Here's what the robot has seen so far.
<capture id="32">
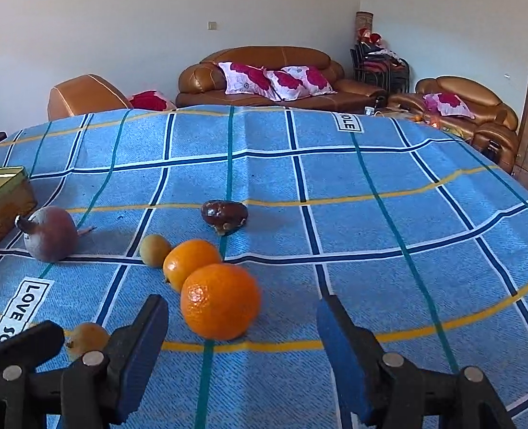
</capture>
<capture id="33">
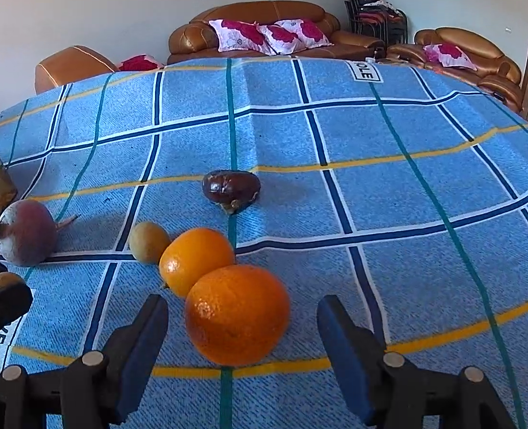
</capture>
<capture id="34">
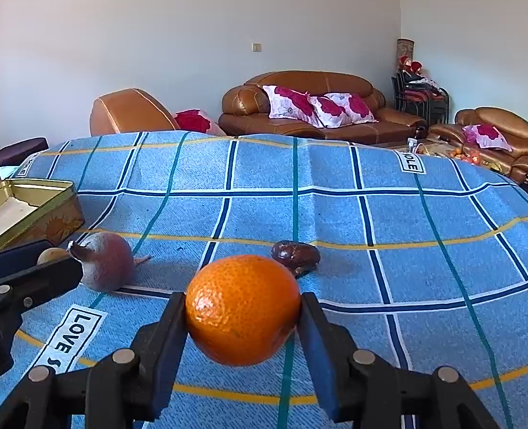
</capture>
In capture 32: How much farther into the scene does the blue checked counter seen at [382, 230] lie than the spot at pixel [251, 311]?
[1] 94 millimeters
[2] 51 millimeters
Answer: [1]
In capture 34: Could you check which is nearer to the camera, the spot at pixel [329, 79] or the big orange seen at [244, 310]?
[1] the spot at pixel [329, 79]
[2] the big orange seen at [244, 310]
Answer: [2]
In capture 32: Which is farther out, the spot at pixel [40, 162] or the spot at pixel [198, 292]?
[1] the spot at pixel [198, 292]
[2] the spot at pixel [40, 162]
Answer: [2]
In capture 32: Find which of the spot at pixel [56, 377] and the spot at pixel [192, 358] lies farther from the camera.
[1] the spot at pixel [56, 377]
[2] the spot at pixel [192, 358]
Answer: [2]
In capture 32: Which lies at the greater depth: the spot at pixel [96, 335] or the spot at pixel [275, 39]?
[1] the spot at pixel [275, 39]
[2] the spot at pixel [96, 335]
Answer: [1]
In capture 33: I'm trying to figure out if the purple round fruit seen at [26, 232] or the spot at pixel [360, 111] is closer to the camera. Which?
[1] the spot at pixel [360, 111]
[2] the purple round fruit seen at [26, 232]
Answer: [2]
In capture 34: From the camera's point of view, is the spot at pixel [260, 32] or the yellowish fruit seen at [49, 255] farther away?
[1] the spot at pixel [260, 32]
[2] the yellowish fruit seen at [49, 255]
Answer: [1]
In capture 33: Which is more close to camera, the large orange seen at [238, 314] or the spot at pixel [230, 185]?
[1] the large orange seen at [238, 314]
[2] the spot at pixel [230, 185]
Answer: [1]
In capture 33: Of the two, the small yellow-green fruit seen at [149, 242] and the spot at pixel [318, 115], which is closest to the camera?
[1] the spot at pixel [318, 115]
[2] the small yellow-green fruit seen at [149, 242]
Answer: [2]
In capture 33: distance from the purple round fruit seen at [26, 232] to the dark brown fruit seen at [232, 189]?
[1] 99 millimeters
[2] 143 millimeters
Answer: [2]
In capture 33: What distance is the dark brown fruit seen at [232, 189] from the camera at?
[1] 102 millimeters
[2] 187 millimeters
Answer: [2]
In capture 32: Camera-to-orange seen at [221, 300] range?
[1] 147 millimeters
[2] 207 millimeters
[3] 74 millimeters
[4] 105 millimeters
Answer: [1]
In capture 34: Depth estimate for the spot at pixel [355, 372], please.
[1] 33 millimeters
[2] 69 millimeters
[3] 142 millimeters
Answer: [2]
